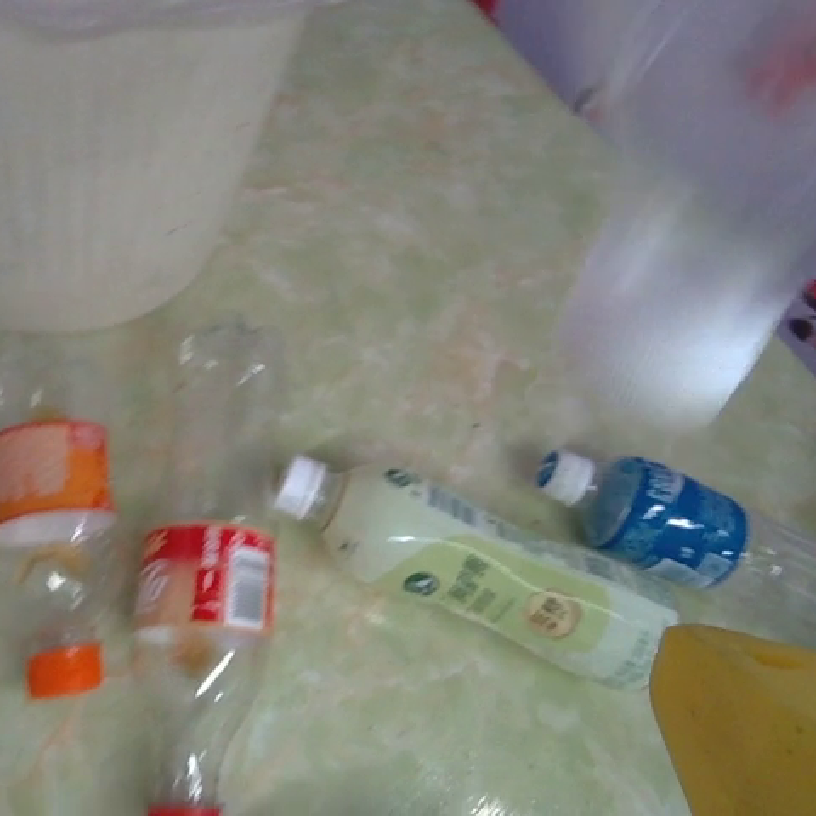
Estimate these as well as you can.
- To back away from the blue-labelled bottle at pixel column 784, row 585, should the gripper move toward the right or left side of the image?
= left
- If this image were split down the middle into two tiles, which tile would lack the white cap at pixel column 566, row 475, left or right?
= left
- Using top-left origin pixel coordinates, which of the white cap at pixel column 566, row 475 or the red cap at pixel column 70, row 670 has the maximum vertical coordinate?
= the red cap
- Would you be wrong to say the blue-labelled bottle at pixel column 784, row 585 is in neither the centre nor the right of the picture?
= yes
- If this image were a map with north pointing up, which of the white cap at pixel column 566, row 475 or the red cap at pixel column 70, row 670 would lie further north?
= the white cap
- If the picture were gradually cropped from its right side, which of the red cap at pixel column 70, row 670 or the white cap at pixel column 566, row 475 would survive longer?
= the red cap
